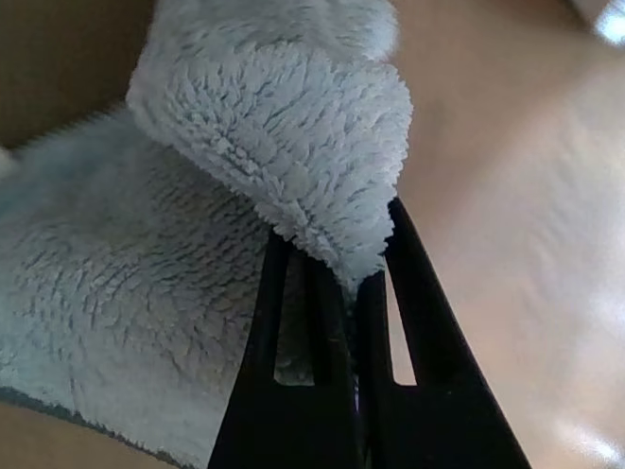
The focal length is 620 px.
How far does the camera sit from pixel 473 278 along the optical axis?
0.403 meters

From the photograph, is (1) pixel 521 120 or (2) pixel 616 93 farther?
(2) pixel 616 93

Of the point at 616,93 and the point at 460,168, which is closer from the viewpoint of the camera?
the point at 460,168

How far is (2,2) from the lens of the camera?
179 millimetres

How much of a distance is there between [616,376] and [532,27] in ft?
1.432

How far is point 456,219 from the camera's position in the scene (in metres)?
0.367

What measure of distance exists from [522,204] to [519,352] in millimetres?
137

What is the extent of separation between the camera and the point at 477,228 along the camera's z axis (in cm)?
38.5

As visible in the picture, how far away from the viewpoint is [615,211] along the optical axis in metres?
0.497

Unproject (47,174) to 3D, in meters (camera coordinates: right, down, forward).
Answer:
(-0.083, -0.019, 0.188)

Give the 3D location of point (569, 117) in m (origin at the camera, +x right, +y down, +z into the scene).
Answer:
(0.166, -0.076, 0.404)

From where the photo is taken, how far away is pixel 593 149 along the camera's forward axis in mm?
439

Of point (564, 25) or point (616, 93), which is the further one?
point (616, 93)

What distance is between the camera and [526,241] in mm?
427

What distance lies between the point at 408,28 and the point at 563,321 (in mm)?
323

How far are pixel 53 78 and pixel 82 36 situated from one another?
0.017 metres

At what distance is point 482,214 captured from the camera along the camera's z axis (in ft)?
1.254

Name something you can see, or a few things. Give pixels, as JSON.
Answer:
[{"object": "cloth", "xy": [133, 258]}]
